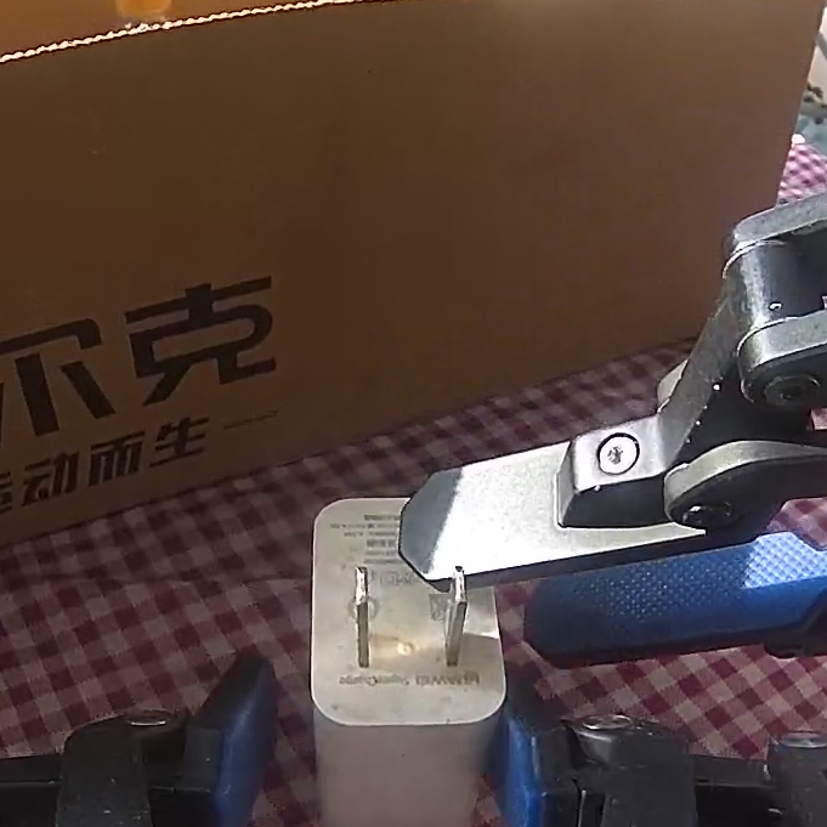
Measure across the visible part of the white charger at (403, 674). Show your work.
Real span ≈ 2.5 cm
Edges: (310, 674), (504, 674)
Span in the image = 504 - 310 = 194 px
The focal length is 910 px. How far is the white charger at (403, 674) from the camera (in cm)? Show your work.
Depth = focal length * real span / span in the image = 910 * 2.5 / 194 = 11.7 cm
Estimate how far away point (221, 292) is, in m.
0.170
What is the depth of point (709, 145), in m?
0.198
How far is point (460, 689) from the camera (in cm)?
11.6
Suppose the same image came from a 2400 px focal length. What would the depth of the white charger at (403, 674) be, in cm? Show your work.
Depth = focal length * real span / span in the image = 2400 * 2.5 / 194 = 30.9 cm
